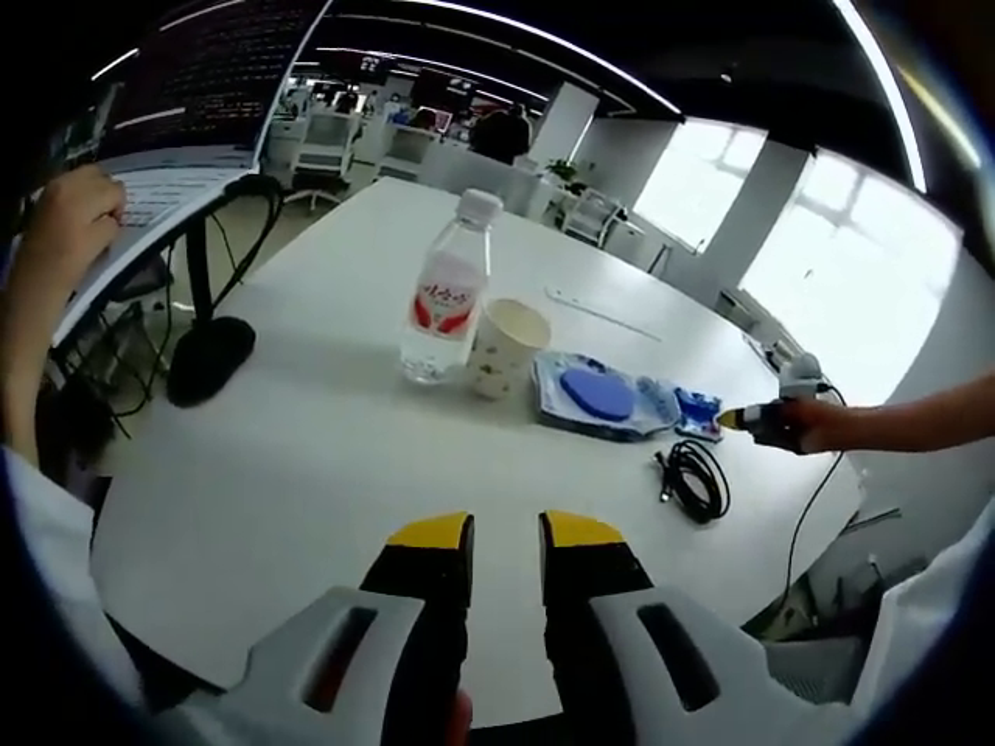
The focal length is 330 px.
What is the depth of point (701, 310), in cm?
123.1
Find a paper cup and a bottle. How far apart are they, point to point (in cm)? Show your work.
Paper cup: at (499, 356), depth ≈ 28.0 cm
Bottle: at (454, 275), depth ≈ 23.0 cm
Gap in the image plane ≈ 6.5 cm
Depth gap = 28.0 - 23.0 = 5.0 cm
Distance = √(gap in the image plane² + depth gap²) = √(6.5² + 5.0²) = 8.2 cm
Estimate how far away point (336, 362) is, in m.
0.271
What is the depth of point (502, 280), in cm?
54.8
